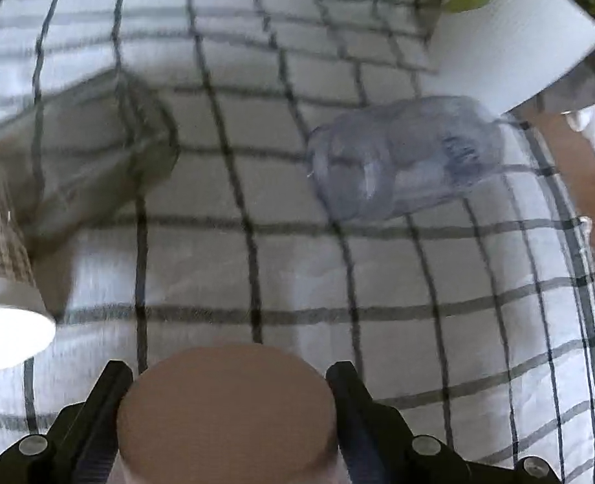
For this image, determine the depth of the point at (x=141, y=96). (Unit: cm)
It's about 17.9 cm away.
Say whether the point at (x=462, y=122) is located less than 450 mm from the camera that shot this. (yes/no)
Yes.
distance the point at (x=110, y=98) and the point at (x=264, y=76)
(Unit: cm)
The distance is about 13.0 cm.
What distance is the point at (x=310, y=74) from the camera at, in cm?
I'd say 28.6 cm.
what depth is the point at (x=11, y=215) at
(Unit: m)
Estimated at 0.143 m.
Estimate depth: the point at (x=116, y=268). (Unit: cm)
About 18.9 cm from the camera.
